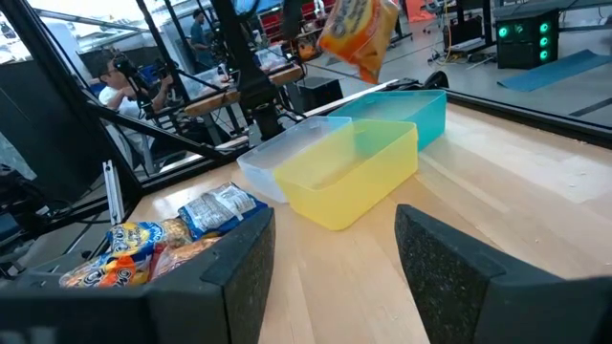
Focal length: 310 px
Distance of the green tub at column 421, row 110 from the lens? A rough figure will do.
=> Approx. 19 in.
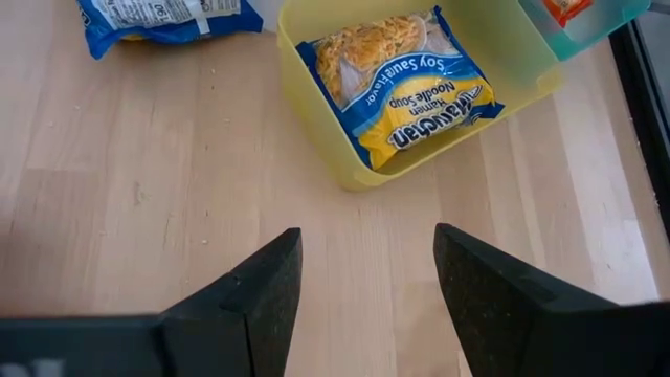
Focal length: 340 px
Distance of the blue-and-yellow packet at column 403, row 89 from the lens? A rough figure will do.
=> Approx. 10 in.
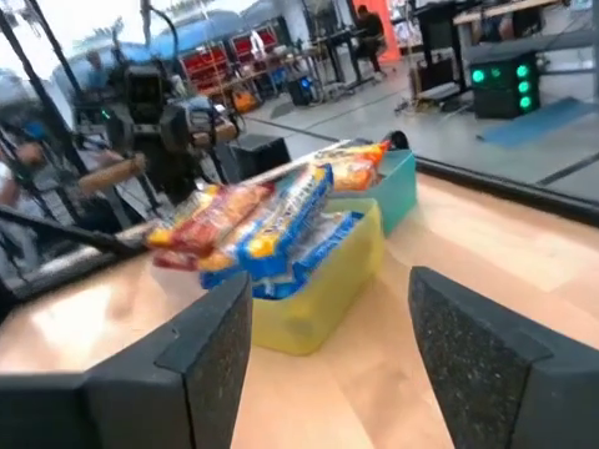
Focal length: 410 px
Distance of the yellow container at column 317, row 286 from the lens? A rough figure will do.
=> Approx. 14 in.
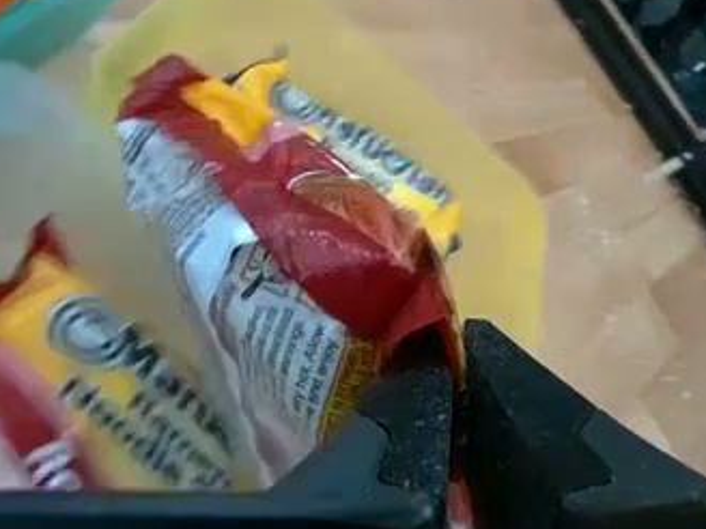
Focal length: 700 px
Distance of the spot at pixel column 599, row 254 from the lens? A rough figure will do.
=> Approx. 20 in.
